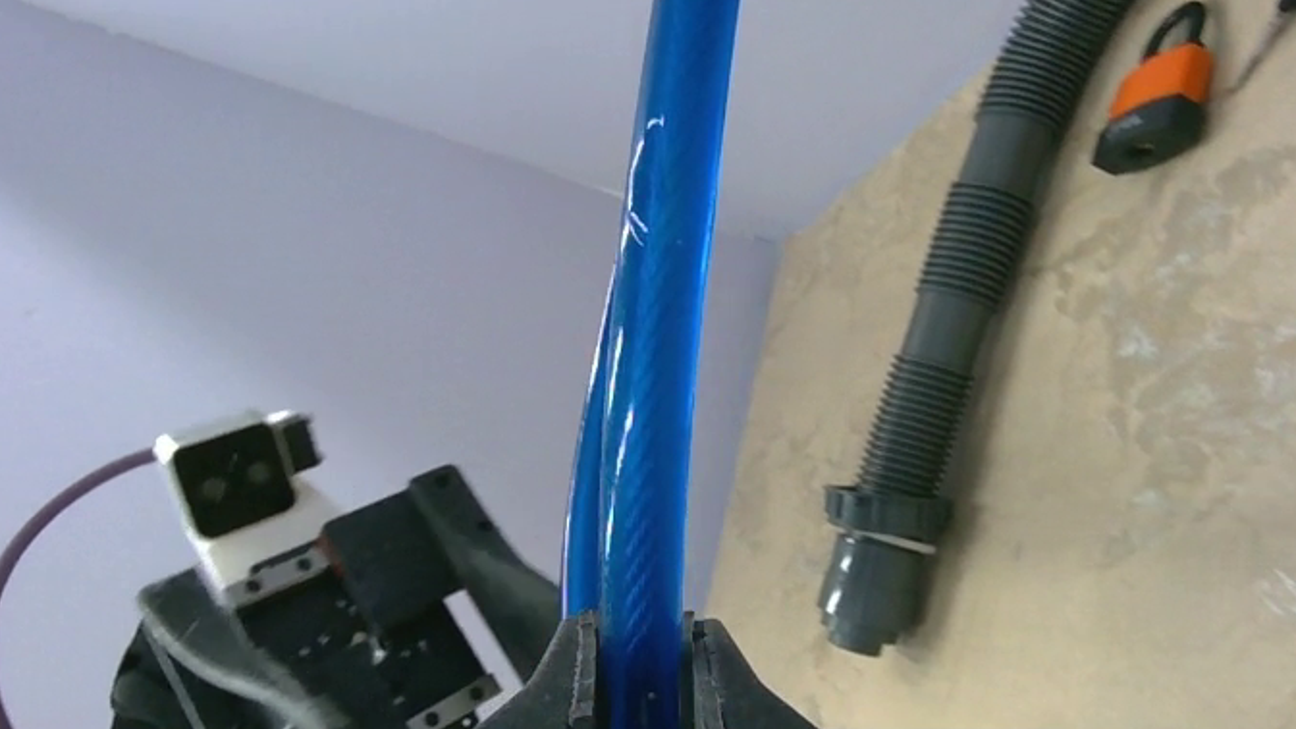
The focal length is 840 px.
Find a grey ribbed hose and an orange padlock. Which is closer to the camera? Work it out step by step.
Grey ribbed hose: at (893, 510), depth ~ 44.1 cm
Orange padlock: at (1160, 105), depth ~ 34.8 cm
Depths: 34.8 < 44.1
Closer: orange padlock
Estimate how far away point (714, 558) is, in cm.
88.3
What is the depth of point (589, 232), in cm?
90.4
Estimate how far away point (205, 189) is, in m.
0.821
